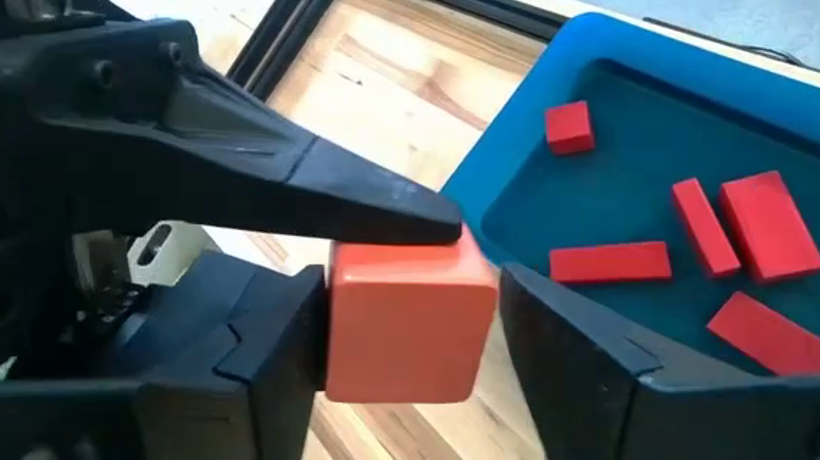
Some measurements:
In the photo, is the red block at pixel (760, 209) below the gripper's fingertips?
No.
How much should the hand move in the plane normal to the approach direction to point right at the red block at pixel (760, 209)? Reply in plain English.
It's 22.4 cm to the right and 4.6 cm down.
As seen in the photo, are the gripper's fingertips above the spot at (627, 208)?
No.
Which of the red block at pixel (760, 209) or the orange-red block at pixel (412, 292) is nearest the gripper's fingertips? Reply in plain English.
The orange-red block sits closer.
